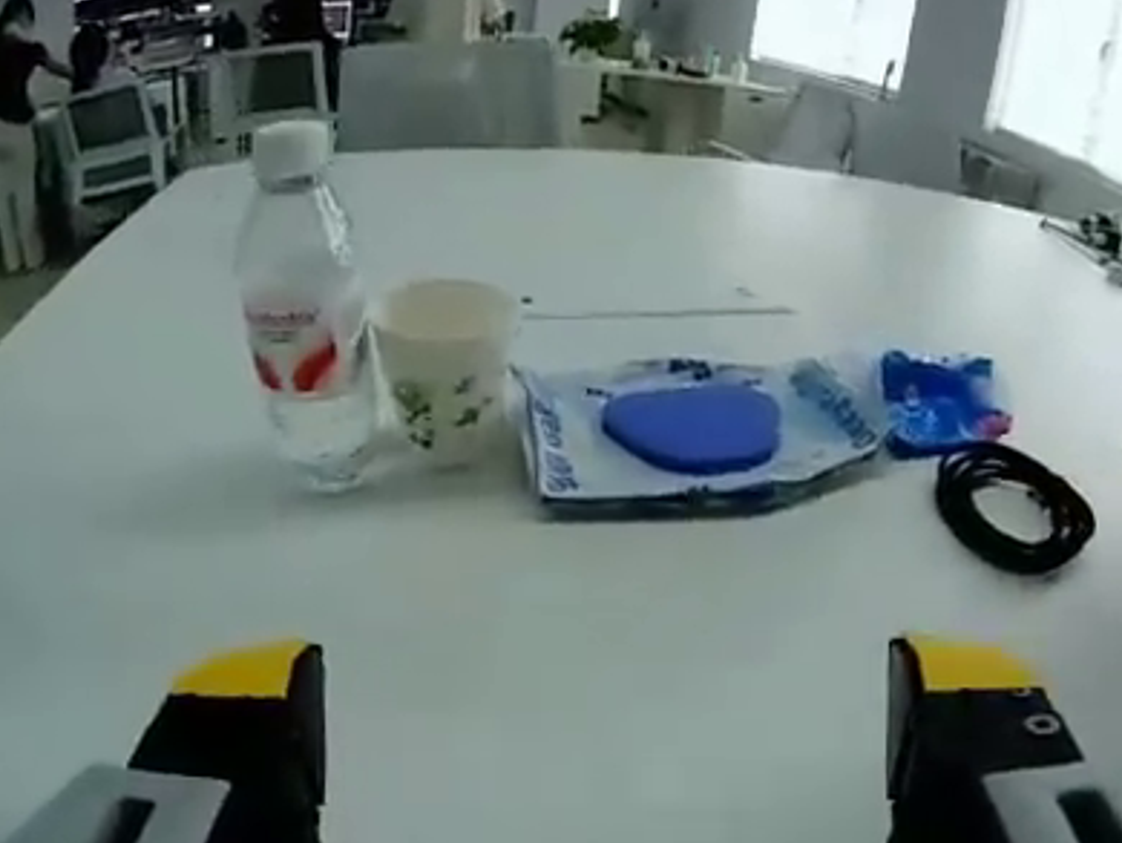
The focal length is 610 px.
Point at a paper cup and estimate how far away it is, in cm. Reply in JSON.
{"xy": [444, 332], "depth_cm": 28.7}
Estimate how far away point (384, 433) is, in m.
0.330
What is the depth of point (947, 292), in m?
0.634
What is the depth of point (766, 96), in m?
3.078
